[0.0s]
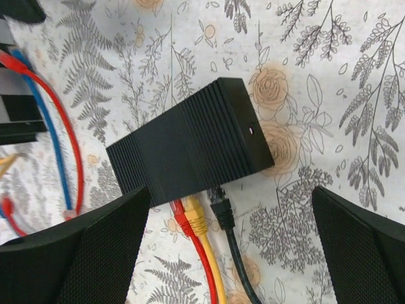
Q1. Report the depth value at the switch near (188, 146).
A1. 19.7cm

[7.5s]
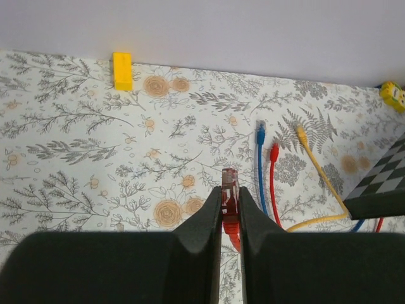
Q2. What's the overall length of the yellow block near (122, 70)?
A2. 5.7cm

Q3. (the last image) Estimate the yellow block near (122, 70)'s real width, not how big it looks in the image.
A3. 2.8cm

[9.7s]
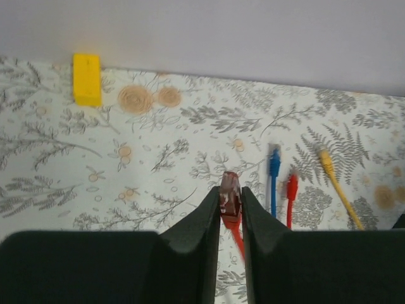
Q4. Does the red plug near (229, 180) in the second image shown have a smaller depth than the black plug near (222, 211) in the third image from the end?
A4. Yes

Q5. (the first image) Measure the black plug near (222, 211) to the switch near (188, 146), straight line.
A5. 5.4cm

